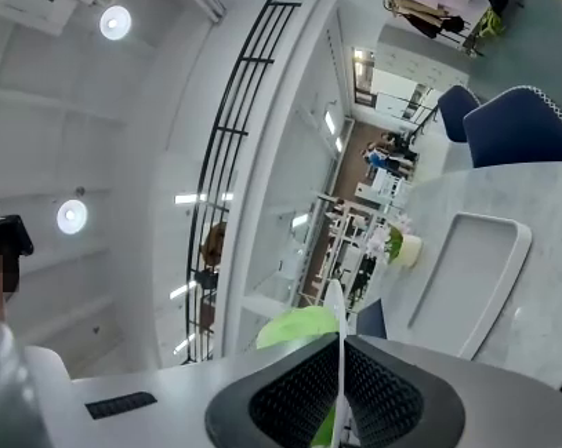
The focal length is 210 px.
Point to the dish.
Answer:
(340, 353)

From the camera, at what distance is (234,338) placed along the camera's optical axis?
3.839 meters

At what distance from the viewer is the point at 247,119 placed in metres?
3.313

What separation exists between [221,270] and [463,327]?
11.568ft

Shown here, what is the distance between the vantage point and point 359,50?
11.779 ft

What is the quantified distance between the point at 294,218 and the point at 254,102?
8.688 ft

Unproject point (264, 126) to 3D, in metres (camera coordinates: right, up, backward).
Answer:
(-0.284, 1.413, -2.977)

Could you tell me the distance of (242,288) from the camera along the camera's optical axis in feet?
11.593

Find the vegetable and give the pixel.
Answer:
(294, 326)

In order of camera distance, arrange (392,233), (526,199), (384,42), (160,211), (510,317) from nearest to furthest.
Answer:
1. (510,317)
2. (526,199)
3. (392,233)
4. (384,42)
5. (160,211)

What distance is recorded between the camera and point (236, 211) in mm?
3217

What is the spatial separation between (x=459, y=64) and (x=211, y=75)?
431.5 centimetres

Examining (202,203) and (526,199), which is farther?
(202,203)

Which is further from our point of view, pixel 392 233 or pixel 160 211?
pixel 160 211

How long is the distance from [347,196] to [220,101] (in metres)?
4.172

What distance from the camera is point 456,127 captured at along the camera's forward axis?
2.184ft

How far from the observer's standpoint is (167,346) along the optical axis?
5.823 meters

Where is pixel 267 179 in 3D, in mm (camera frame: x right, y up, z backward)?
(-212, 641, -3103)

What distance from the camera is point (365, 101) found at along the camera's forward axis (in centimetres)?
503.7
